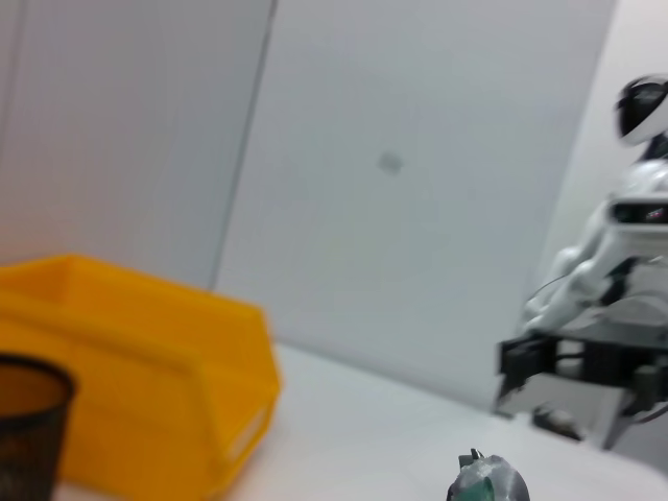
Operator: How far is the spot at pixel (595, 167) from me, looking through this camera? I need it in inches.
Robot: 93.0 in
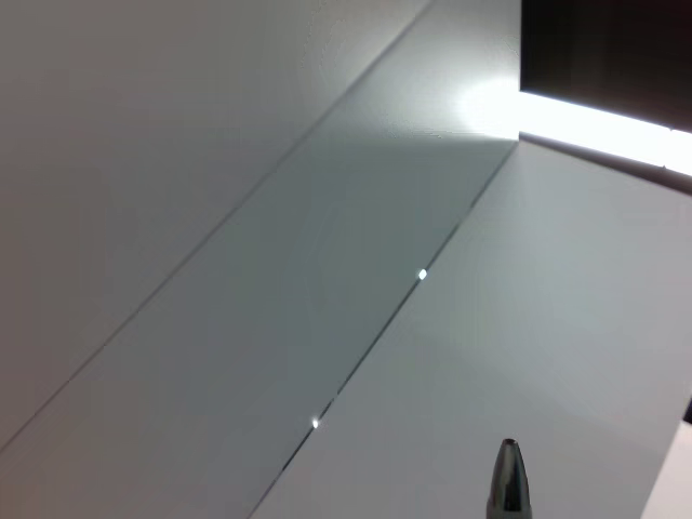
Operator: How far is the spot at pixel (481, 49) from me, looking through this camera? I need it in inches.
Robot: 38.4 in
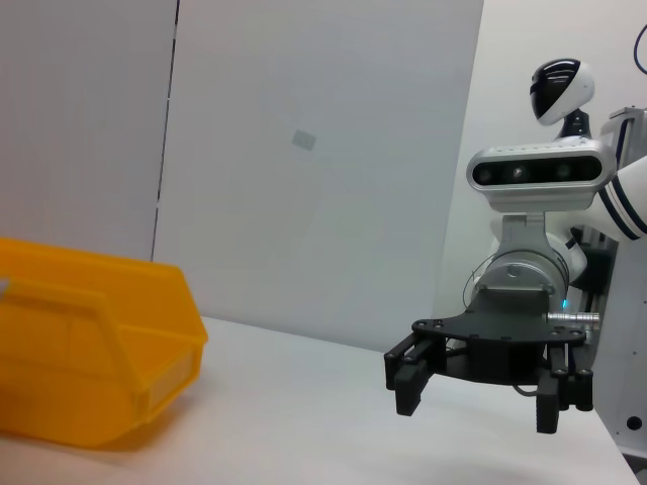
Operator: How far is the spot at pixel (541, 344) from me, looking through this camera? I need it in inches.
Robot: 14.0 in
